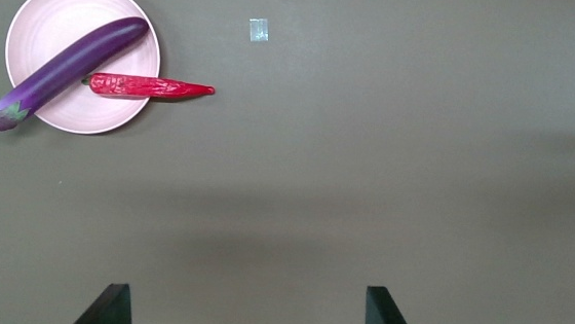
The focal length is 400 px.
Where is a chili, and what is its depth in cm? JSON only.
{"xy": [150, 85], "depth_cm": 51.6}
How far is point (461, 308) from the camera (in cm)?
59.6
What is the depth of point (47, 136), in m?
0.55
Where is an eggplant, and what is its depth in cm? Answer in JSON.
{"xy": [62, 77], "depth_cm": 49.8}
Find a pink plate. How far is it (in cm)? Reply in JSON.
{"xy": [62, 15], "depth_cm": 53.1}
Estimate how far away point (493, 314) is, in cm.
59.9
